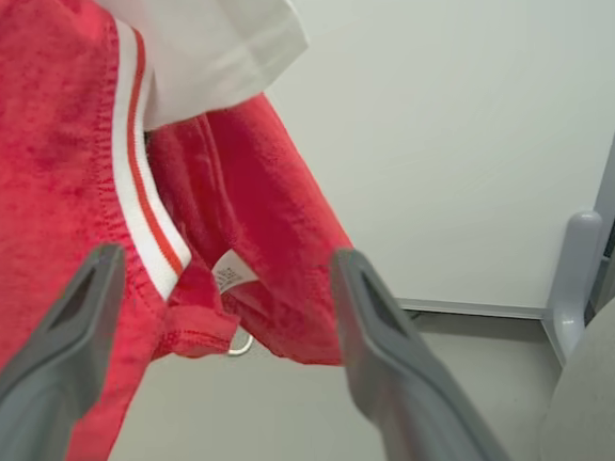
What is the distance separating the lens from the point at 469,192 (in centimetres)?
73.6

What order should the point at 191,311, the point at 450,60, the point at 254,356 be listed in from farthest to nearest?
the point at 254,356 > the point at 450,60 > the point at 191,311

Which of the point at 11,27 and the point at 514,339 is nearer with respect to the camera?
the point at 11,27

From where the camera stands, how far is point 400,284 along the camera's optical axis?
82.0 centimetres

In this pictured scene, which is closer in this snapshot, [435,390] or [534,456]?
[435,390]

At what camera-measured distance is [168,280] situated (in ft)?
0.488

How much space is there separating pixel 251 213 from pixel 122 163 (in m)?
0.050

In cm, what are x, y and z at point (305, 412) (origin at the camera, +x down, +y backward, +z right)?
(25.6, -73.8, -0.4)

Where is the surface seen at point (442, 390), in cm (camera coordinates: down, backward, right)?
(2.2, -7.5, 1.8)

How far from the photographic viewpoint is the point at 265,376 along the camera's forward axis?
0.796 meters

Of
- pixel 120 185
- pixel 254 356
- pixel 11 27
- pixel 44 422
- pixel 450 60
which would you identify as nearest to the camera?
pixel 44 422

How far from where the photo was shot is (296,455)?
2.227ft

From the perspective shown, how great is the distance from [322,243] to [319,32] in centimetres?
53.2

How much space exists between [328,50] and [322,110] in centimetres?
7.6

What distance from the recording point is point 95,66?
0.444 feet

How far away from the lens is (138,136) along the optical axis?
0.148 m

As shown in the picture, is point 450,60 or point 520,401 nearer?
point 450,60

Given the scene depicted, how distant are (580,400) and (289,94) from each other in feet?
1.528

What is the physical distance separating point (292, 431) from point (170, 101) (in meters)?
0.637

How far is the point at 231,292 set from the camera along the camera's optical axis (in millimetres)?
193

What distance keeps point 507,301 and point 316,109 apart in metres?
0.405

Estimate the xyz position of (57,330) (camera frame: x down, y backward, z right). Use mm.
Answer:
(16, -79, -40)

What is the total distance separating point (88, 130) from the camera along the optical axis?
0.137 metres
